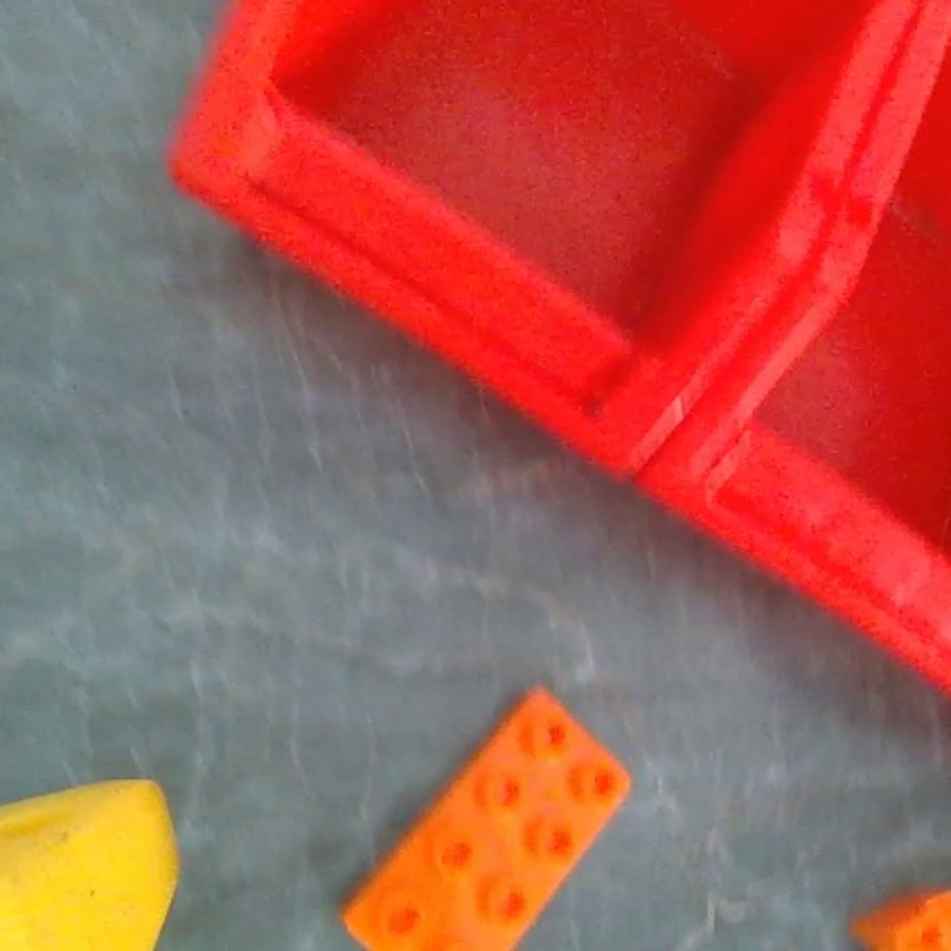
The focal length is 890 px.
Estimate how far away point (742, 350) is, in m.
0.193
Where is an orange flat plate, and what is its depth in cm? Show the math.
Pixel: (487, 886)
Endpoints: (434, 803), (547, 900)
Size in the image = √((547 − 434)² + (900 − 803)²) = 149 px
Actual size ≈ 3.3 cm
Distance from the camera = focal length × actual size ÷ size in the image = 890 × 3.3 ÷ 149 = 19.7 cm
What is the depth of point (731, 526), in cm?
21.4
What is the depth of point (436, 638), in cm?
20.8
